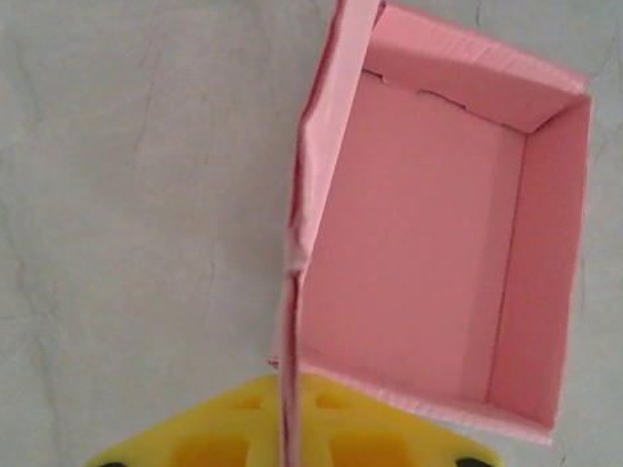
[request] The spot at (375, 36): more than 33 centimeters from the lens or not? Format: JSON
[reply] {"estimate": false}
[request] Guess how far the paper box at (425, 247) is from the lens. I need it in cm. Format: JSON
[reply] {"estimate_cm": 24.4}
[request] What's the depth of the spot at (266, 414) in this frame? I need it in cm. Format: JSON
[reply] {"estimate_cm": 7.7}
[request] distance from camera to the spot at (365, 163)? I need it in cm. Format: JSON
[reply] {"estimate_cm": 24.4}
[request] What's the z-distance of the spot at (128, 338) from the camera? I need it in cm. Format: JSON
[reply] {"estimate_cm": 21.8}
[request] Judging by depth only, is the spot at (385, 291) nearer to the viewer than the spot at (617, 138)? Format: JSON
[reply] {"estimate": true}
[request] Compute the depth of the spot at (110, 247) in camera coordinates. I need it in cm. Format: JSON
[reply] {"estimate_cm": 22.2}
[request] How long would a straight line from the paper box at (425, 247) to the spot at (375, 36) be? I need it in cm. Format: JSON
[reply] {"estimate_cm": 9.8}
